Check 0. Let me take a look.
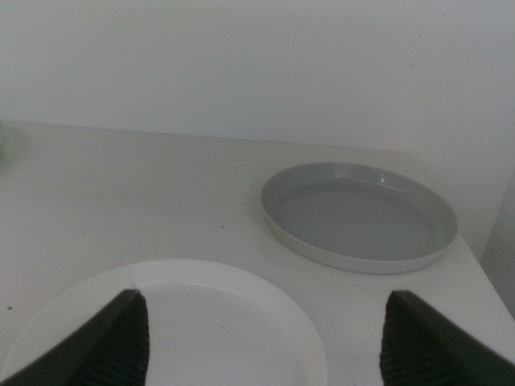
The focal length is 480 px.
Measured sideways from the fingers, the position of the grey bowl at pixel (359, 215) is 11 cm to the right.
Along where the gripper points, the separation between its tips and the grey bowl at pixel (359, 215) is 36 cm.
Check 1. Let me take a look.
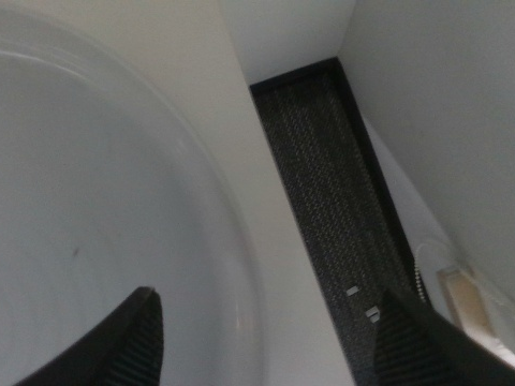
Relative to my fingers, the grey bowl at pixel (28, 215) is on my left.
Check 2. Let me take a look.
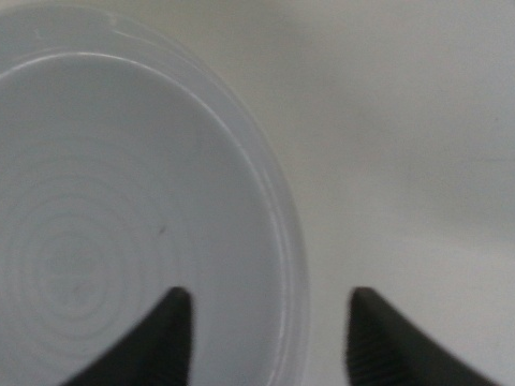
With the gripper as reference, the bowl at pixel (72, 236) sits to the left.
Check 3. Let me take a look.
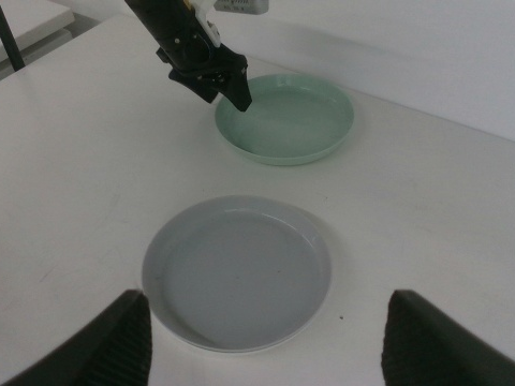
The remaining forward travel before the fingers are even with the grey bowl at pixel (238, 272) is 33 cm.
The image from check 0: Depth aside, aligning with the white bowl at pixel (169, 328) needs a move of 6 cm to the left and 14 cm down.
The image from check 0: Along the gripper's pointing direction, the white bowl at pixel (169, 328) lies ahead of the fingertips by 19 cm.
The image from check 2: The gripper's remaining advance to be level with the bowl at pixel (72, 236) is 7 cm.
